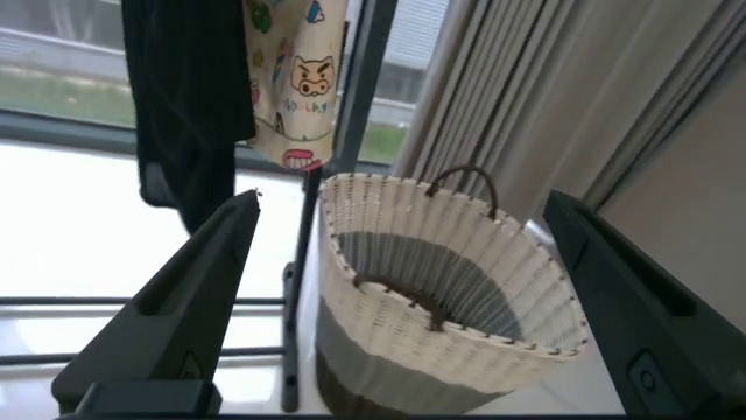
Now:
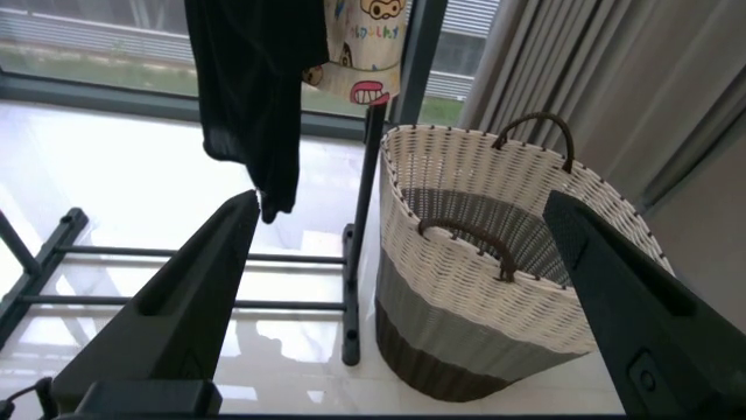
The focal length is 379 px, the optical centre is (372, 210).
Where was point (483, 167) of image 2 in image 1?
[417, 213]
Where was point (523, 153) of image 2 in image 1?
[453, 201]
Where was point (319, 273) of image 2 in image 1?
[258, 315]
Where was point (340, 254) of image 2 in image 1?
[280, 294]
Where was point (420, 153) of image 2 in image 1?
[357, 199]
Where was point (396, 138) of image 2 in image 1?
[335, 186]
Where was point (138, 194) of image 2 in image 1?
[56, 233]
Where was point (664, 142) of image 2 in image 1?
[577, 183]
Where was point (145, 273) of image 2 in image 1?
[62, 324]
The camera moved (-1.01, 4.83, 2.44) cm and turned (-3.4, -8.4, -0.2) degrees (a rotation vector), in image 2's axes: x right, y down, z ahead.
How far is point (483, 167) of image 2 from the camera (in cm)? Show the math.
Same point in image 1: (417, 213)
Lens distortion: small
With the camera's turn undone = (417, 213) rotated by (3.4, 8.4, 0.2) degrees = (475, 190)
Disparity in y = 190 - 167 = 23 px
Pixels from centre = 190 - 210 = -20 px
Depth = (focal length * move down - pixels from centre * move ahead) / disparity = (379 * 4.83 - (-20) * 2.44) / 23 = (1830.57 - (-48.8)) / 23 = 1879.37 / 23 = 81.7 cm
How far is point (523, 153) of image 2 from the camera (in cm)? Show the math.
Same point in image 1: (453, 201)
Lens distortion: small
With the camera's turn undone = (453, 201) rotated by (3.4, 8.4, 0.2) degrees = (514, 178)
Disparity in y = 178 - 153 = 25 px
Pixels from centre = 178 - 210 = -32 px
Depth = (focal length * move down - pixels from centre * move ahead) / disparity = (379 * 4.83 - (-32) * 2.44) / 25 = (1830.57 - (-78.08)) / 25 = 1908.65 / 25 = 76.3 cm
